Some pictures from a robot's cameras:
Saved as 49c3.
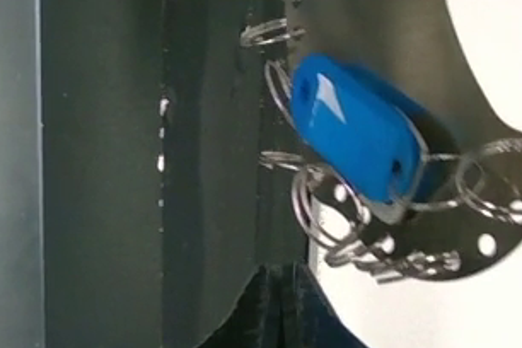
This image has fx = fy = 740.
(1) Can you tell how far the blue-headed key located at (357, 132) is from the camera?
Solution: Estimated at 168 millimeters.
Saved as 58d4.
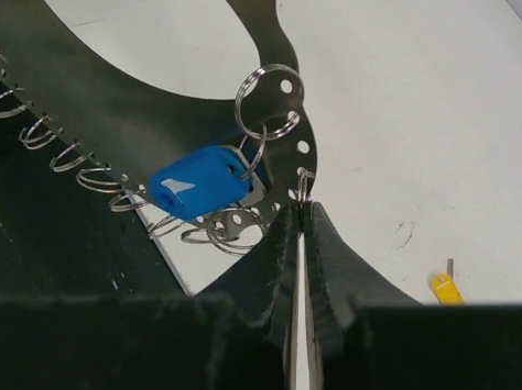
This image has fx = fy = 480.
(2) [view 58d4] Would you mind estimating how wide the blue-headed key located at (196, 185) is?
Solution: About 23 millimeters, judging by the image.
